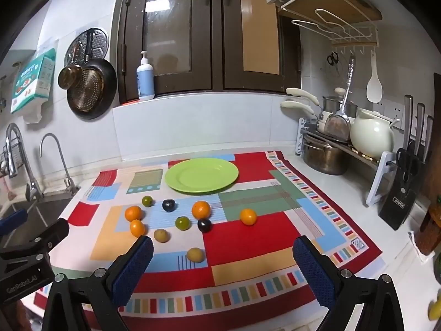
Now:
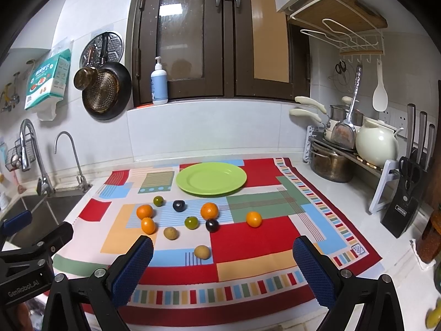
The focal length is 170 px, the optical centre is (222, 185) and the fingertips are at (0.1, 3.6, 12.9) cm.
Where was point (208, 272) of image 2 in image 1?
[203, 276]
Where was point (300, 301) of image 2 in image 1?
[302, 303]
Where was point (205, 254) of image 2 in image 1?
[198, 257]
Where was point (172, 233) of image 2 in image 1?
[163, 236]
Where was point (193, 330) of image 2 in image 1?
out of view
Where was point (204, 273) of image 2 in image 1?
[199, 277]
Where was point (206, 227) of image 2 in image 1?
[198, 227]
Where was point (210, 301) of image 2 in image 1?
[207, 308]
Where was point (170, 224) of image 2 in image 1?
[160, 225]
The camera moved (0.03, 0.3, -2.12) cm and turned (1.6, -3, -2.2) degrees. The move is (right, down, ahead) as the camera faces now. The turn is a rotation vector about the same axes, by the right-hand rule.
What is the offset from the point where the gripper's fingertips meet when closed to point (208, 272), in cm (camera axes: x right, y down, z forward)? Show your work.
In image 1: (203, 276)
Lens distortion: too large to triangulate
Estimated depth ≈ 25.4 cm
Right of the camera ≈ -2.4 cm
Down from the camera ≈ 14.2 cm
From the fingertips = (right, down, depth) - fingertips = (-2.4, 14.2, 25.4) - (0.1, 3.6, 12.9) = (-2.5, 10.6, 12.5) cm
Between the fingers? no
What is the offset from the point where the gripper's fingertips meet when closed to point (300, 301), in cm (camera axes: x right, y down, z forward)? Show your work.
In image 1: (302, 303)
Lens distortion: too large to triangulate
Estimated depth ≈ 19.2 cm
Right of the camera ≈ 11.7 cm
Down from the camera ≈ 17.4 cm
From the fingertips = (right, down, depth) - fingertips = (11.7, 17.4, 19.2) - (0.1, 3.6, 12.9) = (11.6, 13.8, 6.3) cm
Between the fingers? no
